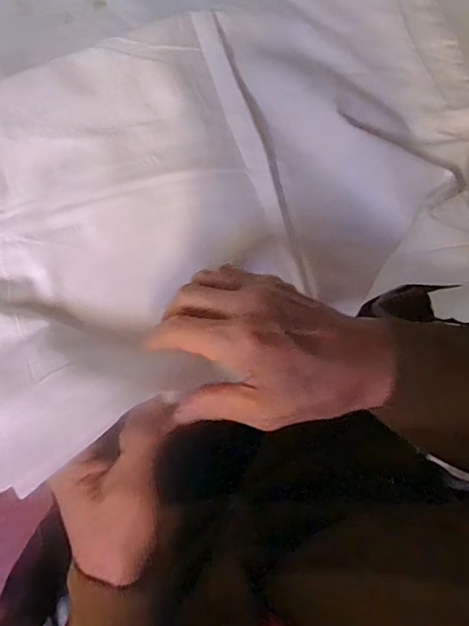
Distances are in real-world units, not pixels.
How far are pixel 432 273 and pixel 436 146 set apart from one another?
13.7cm

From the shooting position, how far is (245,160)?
1.268 feet

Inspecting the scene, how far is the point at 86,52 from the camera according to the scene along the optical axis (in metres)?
0.365

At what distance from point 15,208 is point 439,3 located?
0.483m

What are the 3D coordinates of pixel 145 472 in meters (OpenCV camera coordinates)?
(-0.053, 0.090, 0.278)

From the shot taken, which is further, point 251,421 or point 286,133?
point 286,133

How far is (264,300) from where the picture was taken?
264 millimetres

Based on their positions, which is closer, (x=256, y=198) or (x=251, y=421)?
(x=251, y=421)

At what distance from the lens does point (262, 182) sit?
38.3 centimetres

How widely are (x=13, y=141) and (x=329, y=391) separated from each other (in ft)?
0.984

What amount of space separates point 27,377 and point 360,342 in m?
0.203

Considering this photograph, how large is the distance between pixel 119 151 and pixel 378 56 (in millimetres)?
279

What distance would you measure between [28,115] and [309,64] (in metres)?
0.267

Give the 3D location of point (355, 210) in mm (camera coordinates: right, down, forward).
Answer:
(101, -89, 394)

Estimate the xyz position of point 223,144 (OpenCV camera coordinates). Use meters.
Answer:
(-0.010, -0.151, 0.389)

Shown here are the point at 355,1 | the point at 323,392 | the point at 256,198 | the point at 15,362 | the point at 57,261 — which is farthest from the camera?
the point at 355,1

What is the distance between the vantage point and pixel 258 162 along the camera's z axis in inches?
15.08

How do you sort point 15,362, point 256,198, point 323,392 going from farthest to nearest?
point 256,198 → point 15,362 → point 323,392

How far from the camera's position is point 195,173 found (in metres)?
0.381

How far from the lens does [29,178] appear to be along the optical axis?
13.36 inches

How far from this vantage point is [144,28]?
0.385m

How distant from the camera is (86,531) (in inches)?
10.76

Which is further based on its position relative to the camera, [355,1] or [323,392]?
[355,1]
